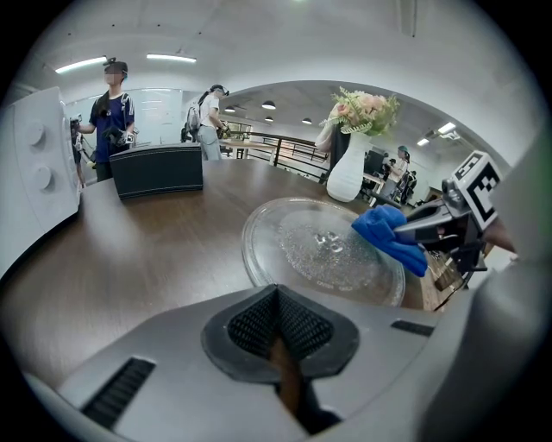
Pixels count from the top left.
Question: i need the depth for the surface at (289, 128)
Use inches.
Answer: Depth: 166.6 in.

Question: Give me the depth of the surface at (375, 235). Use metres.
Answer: That's 0.182 m.

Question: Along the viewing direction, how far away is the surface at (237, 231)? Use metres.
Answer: Approximately 0.185 m.

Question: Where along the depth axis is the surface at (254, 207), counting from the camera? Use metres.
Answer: The camera is 0.250 m from the surface at (254, 207).

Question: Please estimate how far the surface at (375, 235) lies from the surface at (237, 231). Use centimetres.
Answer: About 22.0 cm, straight-line.

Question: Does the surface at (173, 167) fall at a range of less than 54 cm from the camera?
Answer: yes

